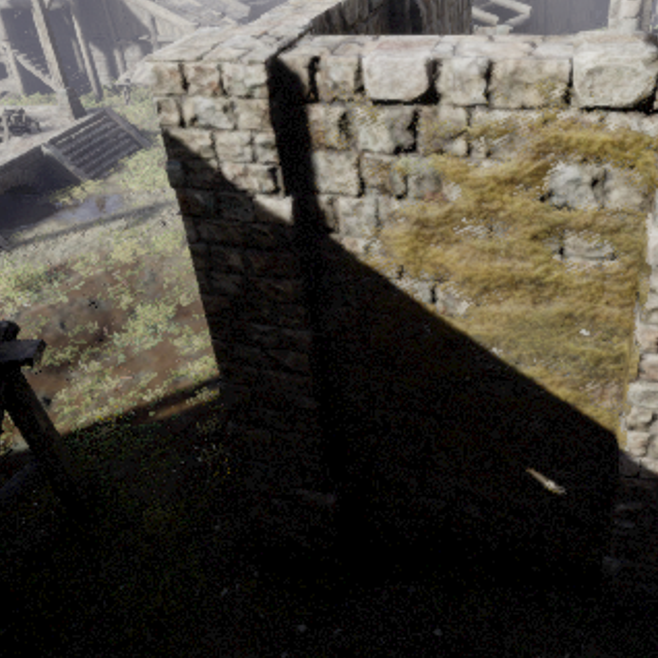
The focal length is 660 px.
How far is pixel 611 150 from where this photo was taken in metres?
5.33

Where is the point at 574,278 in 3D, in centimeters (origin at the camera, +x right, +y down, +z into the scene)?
(235, -50, 620)

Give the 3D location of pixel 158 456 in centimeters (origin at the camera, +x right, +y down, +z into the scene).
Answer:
(-316, 229, 1312)

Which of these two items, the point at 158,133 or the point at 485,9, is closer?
the point at 158,133

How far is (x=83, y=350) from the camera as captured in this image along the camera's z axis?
651 inches

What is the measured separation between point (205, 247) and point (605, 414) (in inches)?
183

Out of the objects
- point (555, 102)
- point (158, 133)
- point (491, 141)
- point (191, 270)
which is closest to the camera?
point (555, 102)

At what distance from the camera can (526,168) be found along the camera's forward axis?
18.7 ft

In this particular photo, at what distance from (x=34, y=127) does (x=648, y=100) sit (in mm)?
25422

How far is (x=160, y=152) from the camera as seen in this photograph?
25496 mm

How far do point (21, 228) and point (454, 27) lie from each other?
1509cm

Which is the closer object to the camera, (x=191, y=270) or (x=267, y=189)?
(x=267, y=189)

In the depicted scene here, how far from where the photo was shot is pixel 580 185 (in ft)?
18.6

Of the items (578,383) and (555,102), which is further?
(578,383)

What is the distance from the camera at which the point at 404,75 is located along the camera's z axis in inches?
219

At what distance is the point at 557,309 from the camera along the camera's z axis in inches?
255

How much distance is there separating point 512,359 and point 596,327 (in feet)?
3.17

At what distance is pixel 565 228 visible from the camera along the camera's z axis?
591 cm

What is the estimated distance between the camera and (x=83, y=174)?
23853 millimetres

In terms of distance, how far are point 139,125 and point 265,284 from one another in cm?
2479

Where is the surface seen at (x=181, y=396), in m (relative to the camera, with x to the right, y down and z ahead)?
(-3.11, 1.34, 14.66)

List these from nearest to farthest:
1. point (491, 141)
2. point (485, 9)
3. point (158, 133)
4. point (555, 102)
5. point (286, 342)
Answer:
point (555, 102) < point (491, 141) < point (286, 342) < point (158, 133) < point (485, 9)

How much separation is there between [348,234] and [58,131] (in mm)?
21236
